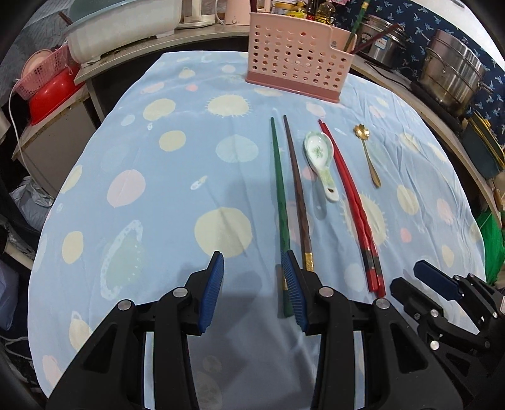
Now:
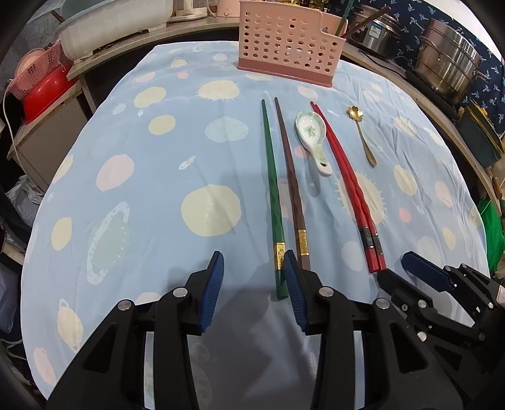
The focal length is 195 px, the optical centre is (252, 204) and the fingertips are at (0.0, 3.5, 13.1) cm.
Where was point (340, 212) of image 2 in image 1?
[344, 235]
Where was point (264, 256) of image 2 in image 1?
[272, 276]
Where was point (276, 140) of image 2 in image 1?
[285, 161]
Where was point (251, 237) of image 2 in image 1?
[260, 259]
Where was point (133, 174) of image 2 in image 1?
[145, 191]
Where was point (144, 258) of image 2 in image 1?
[159, 277]
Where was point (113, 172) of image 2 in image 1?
[124, 188]
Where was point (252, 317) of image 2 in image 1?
[258, 331]
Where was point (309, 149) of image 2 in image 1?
[317, 171]
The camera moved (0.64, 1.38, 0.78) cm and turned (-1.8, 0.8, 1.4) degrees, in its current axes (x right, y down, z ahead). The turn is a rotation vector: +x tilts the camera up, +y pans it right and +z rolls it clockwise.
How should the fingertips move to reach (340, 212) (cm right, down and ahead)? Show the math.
In image 1: (344, 235)
Lens distortion: too large to triangulate
Depth ≈ 15.8 cm
Right of the camera ≈ 7.6 cm
Down from the camera ≈ 0.6 cm
Offset = (right, down, depth) − fingertips = (7.6, 0.6, 15.8) − (0.0, 3.5, 13.1) = (7.6, -2.9, 2.7) cm
Would the fingertips close on that exact spot? no
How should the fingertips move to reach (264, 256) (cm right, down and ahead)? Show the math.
In image 1: (272, 276)
Lens distortion: too large to triangulate
Depth ≈ 13.4 cm
Right of the camera = (x − centre x) × depth ÷ focal length = (264 − 252) × 13.4 ÷ 195 = 0.8 cm
Down from the camera = (y − centre y) × depth ÷ focal length = (256 − 204) × 13.4 ÷ 195 = 3.6 cm
Offset = (right, down, depth) − fingertips = (0.8, 3.6, 13.4) − (0.0, 3.5, 13.1) = (0.8, 0.1, 0.3) cm
Would the fingertips close on that exact spot? yes
